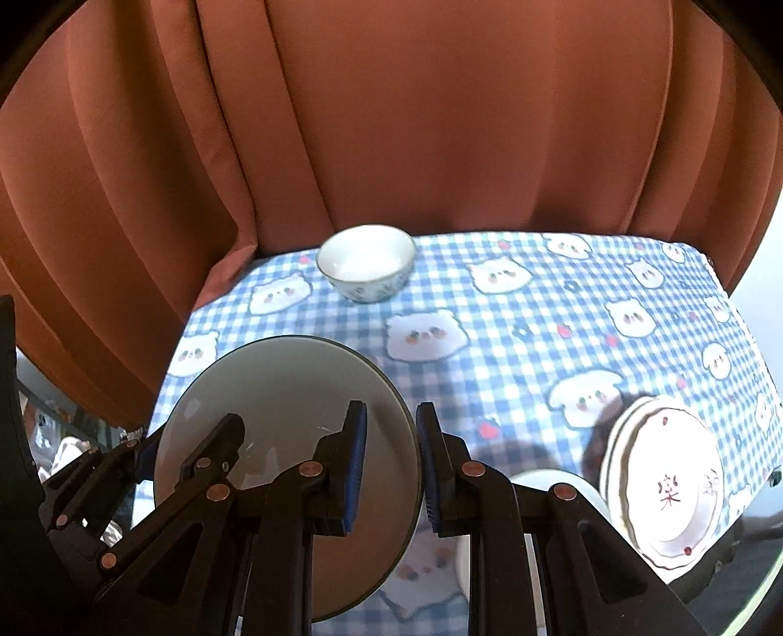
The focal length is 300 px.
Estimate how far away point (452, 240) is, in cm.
48.3
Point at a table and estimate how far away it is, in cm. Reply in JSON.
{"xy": [563, 313], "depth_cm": 37.2}
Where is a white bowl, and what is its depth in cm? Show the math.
Location: (365, 262)
Endpoints: (316, 263), (414, 263)
Size in pixels = 414 - 316 = 98 px
Physical size ≈ 12.2 cm
Distance = focal length · physical size / size in pixels = 300 · 12.2 / 98 = 37.3 cm
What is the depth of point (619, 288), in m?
0.40
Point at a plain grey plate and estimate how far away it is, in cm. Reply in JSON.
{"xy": [274, 421], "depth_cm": 13.6}
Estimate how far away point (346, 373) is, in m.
0.12
